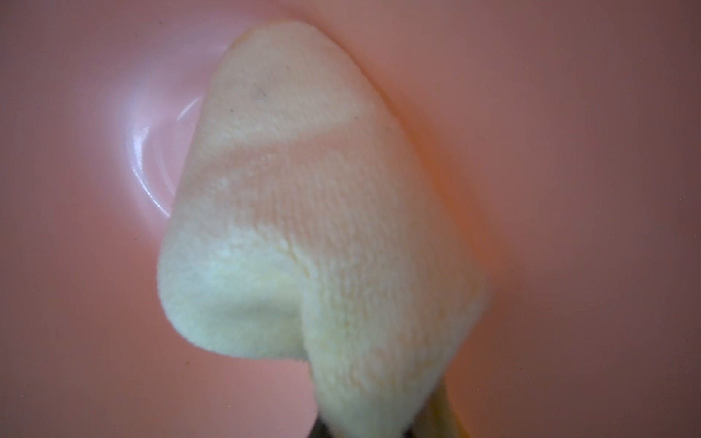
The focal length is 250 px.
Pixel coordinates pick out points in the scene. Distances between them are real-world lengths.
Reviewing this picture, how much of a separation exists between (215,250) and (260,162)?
0.025m

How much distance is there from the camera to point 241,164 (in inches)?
2.75

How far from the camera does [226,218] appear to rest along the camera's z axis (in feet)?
0.207

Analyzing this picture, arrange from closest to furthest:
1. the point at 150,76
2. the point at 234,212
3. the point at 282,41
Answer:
1. the point at 234,212
2. the point at 282,41
3. the point at 150,76

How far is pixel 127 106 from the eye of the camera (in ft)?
0.371

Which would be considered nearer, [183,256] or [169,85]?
[183,256]

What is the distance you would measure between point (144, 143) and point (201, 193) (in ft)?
0.273

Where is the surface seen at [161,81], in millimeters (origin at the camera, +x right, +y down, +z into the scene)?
(-86, -58, 111)

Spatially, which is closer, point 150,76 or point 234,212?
point 234,212

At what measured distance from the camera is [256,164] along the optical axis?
6.8 centimetres

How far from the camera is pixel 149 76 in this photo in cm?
10.9

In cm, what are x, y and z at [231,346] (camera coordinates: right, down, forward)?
(-3.8, 3.8, 7.7)

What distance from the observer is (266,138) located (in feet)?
0.235

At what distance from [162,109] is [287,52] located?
0.079 meters

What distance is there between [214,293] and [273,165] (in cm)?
3.6

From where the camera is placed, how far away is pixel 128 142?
119 millimetres

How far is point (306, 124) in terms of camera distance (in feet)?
0.234
